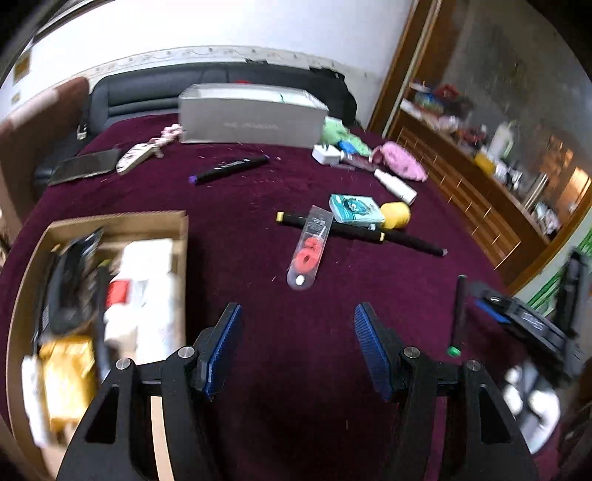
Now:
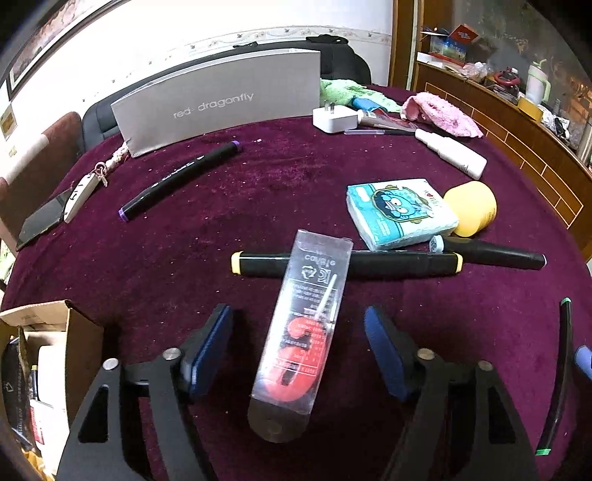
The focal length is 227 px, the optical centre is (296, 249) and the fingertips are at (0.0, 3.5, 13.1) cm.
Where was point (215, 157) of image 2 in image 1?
[255, 162]
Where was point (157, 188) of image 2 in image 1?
[219, 171]
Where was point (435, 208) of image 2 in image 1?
[373, 211]
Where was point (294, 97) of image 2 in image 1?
[304, 134]
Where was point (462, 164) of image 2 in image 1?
[399, 194]
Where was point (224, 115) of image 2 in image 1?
[256, 134]
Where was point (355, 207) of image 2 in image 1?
[334, 204]
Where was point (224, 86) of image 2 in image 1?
[262, 116]
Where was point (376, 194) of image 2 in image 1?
[344, 200]
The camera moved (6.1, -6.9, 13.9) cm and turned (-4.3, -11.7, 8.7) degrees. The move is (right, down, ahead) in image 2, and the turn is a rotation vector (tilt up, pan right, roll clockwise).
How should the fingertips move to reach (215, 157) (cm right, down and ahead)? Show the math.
In image 1: (255, 162)
Lens distortion: noticeable, but triangulation still works here
Without the rotation = (255, 162) rotated by (4.3, 11.7, -8.7) degrees = (287, 148)
Shift in x = 287 − 215 = 72 px
Pixels from centre = 287 − 296 = -9 px
Depth = (focal length × move right − pixels from centre × move ahead) ÷ shift = (227 × 6.1 − (-9) × 13.9) ÷ 72 = (1384.7 − (-125.1)) ÷ 72 = 1509.8 ÷ 72 = 21.0 cm
Right of the camera ≈ -8.4 cm
Down from the camera ≈ -9.5 cm
Offset = (right, down, depth) − fingertips = (-8.4, -9.5, 21.0) − (0.0, 3.5, 13.1) = (-8.4, -13.0, 7.9) cm
Between the fingers? no
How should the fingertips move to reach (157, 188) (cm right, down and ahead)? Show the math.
In image 1: (219, 171)
Lens distortion: too large to triangulate
Depth by eye ≈ 17.8 cm
Right of the camera ≈ -13.0 cm
Down from the camera ≈ -5.7 cm
Offset = (right, down, depth) − fingertips = (-13.0, -5.7, 17.8) − (0.0, 3.5, 13.1) = (-13.0, -9.2, 4.7) cm
Between the fingers? no
